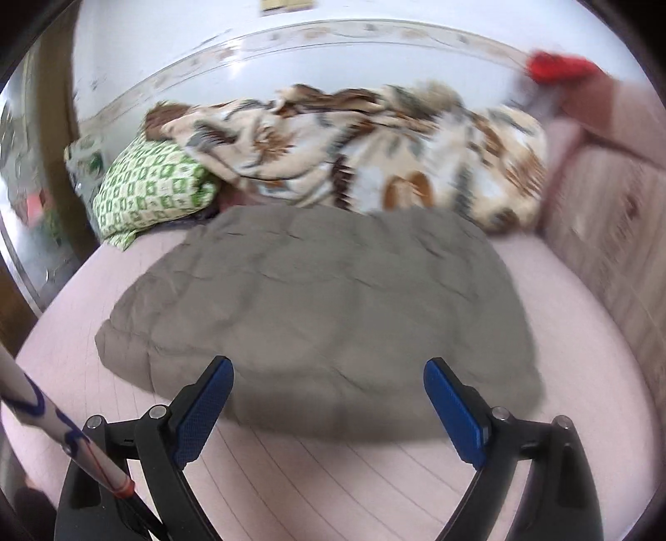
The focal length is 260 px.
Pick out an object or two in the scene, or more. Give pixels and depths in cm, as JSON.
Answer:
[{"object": "grey-brown quilted coat", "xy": [316, 316], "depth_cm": 22.5}]

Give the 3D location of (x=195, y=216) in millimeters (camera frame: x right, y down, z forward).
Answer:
(-375, -198, 627)

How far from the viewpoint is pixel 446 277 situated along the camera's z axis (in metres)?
0.25

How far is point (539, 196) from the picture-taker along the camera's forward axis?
0.43m

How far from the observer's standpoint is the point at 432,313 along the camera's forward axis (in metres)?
0.22

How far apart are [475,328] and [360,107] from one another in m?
0.56

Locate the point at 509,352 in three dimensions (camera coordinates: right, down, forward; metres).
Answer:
(0.164, 0.059, 0.187)

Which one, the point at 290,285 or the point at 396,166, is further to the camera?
the point at 396,166

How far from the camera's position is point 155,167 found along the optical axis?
467mm

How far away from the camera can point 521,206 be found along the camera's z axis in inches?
17.39

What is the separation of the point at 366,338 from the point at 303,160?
1.455ft

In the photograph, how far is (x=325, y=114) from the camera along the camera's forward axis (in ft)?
1.69

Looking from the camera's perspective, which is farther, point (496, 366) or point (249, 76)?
point (249, 76)

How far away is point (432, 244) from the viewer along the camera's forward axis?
0.30 meters

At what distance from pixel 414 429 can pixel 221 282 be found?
23.3 centimetres

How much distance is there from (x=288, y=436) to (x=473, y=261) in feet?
0.94

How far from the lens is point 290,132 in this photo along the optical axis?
1.735 ft

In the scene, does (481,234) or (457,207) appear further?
(457,207)
